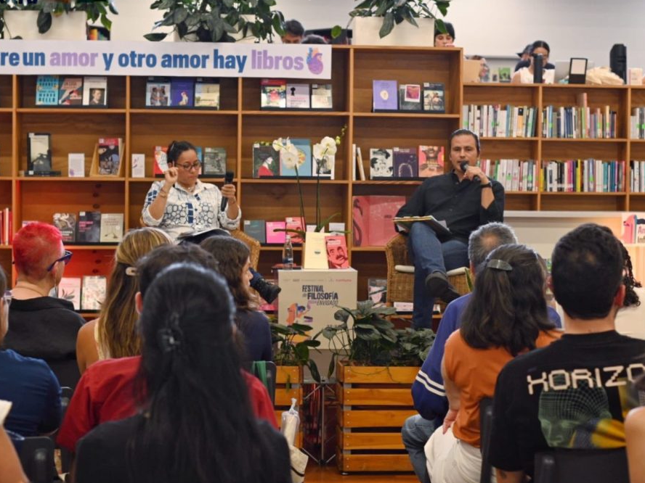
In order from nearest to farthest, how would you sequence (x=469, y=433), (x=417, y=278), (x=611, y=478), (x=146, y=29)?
(x=611, y=478) → (x=469, y=433) → (x=417, y=278) → (x=146, y=29)

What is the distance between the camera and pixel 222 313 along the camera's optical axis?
142cm

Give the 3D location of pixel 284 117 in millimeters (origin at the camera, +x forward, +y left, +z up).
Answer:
(6730, 275, 899)

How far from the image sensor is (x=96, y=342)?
8.46ft

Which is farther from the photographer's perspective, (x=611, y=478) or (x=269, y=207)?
(x=269, y=207)

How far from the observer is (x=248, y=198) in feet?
22.1

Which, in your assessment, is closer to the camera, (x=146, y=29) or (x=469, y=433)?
(x=469, y=433)

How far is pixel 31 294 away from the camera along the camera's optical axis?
10.0ft

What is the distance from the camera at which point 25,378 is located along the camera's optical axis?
221cm

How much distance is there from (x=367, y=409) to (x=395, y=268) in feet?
5.10

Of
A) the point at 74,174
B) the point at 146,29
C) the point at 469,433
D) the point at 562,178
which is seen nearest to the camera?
the point at 469,433

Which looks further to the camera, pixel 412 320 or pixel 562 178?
pixel 562 178

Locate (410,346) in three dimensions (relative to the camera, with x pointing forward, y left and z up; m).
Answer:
(4.37, -0.41, -0.49)

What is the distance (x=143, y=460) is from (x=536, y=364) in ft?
2.96

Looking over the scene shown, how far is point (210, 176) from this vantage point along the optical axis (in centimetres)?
657

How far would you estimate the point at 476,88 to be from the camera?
26.0 feet

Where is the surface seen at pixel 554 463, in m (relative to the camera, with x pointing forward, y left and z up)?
(1.85, -0.46, -0.44)

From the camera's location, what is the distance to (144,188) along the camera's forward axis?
6.71m

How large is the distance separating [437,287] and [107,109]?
9.15 feet

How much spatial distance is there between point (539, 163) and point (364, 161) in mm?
1772

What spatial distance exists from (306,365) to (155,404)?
311 centimetres

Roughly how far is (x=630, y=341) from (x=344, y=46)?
15.9 ft

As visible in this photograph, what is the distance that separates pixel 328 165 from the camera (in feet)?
21.0
